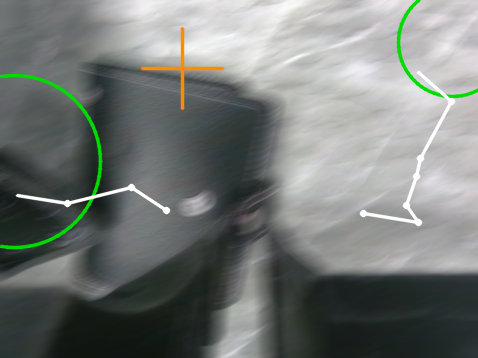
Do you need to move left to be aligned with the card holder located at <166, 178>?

yep

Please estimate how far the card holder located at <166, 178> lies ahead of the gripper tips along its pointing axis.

Still 0.021 meters.

